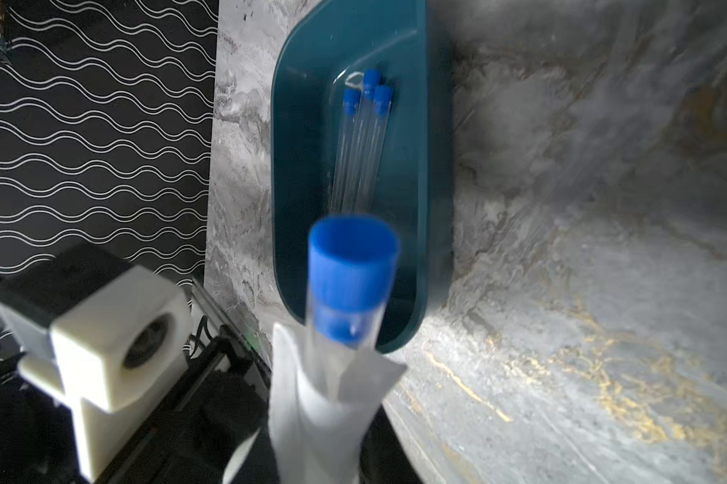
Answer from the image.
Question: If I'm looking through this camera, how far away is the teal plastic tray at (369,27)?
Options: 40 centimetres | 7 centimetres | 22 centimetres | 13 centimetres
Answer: 22 centimetres

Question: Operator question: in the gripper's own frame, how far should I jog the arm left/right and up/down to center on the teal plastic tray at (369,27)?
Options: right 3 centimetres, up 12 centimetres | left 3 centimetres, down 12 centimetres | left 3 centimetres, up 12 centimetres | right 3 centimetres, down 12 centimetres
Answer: right 3 centimetres, up 12 centimetres

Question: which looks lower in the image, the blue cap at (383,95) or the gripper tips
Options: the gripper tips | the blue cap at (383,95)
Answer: the gripper tips

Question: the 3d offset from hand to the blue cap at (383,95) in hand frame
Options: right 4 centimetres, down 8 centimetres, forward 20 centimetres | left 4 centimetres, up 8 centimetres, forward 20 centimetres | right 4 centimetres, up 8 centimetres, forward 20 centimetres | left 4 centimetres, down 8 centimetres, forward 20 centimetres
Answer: right 4 centimetres, up 8 centimetres, forward 20 centimetres

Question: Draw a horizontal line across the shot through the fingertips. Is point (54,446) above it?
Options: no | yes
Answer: no

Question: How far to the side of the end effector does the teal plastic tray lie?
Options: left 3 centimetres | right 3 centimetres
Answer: right 3 centimetres

